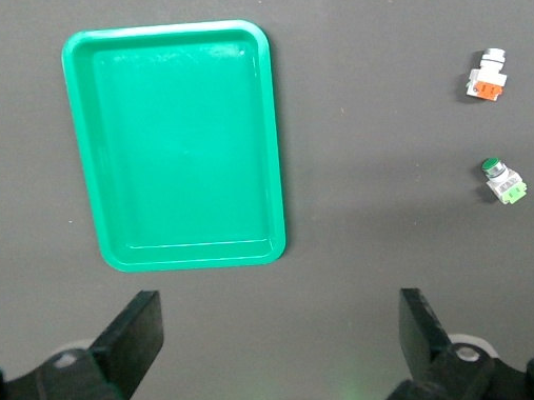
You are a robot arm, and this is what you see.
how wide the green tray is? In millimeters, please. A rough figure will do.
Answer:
The green tray is roughly 268 millimetres across.
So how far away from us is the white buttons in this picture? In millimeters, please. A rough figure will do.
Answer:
The white buttons is at a depth of 519 millimetres.
